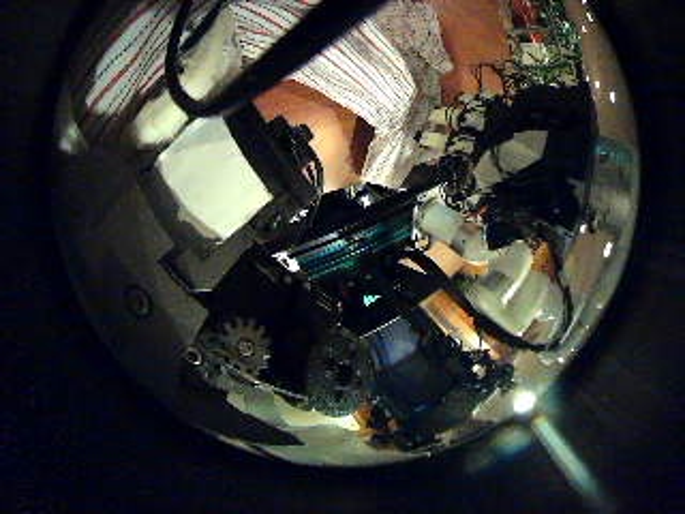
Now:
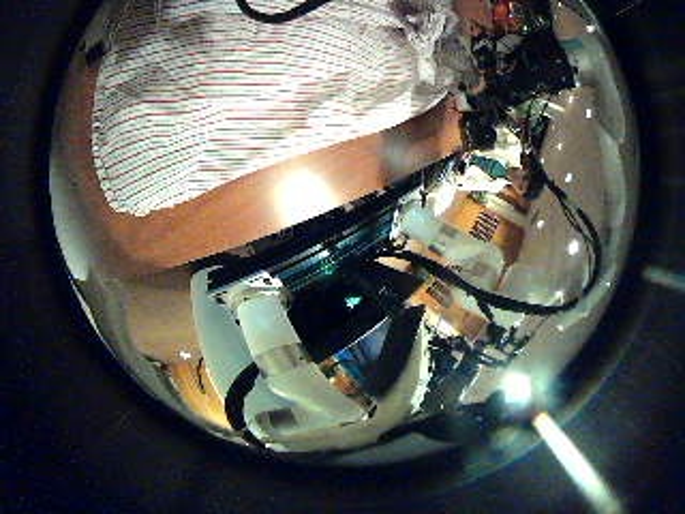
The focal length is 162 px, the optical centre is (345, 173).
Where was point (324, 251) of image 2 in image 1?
[341, 240]
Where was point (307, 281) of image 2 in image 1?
[325, 270]
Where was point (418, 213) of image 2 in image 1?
[438, 210]
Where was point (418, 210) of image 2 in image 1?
[438, 208]
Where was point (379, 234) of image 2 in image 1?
[399, 232]
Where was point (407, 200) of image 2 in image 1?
[426, 197]
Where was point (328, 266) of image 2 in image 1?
[346, 257]
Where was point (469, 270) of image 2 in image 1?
[490, 271]
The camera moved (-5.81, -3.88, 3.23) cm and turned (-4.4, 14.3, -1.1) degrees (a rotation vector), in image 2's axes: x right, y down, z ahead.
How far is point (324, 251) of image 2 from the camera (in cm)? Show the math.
In image 1: (341, 240)
Lens distortion: small
Without the rotation = (341, 240) rotated by (4.4, -14.3, 1.1) degrees = (299, 228)
Disparity in x = 299 − 324 = -25 px
Pixels from centre = 299 − 345 = -46 px
Depth = (focal length × move right − pixels from centre × move ahead) ÷ disparity = (162 × (-5.81) − (-46) × 3.23) ÷ (-25) = (-941.22 − (-148.58)) ÷ (-25) = -792.64 ÷ (-25) = 31.7 cm
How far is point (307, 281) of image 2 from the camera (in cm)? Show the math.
In image 1: (325, 270)
Lens distortion: too large to triangulate
Estimated depth ≈ 32.8 cm
